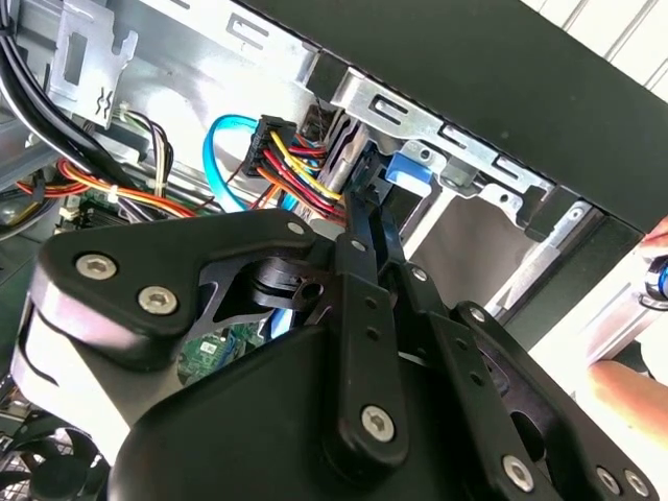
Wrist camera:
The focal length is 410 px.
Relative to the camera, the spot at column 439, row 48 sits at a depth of 11.5 centimetres.
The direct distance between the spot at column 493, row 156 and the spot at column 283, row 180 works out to 7.7 centimetres.
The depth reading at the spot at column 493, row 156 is 13.5 centimetres.
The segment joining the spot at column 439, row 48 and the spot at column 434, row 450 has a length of 10.2 centimetres.
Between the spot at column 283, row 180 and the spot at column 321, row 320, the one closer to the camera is the spot at column 321, row 320.
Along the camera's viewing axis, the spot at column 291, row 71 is 12.3 centimetres out.
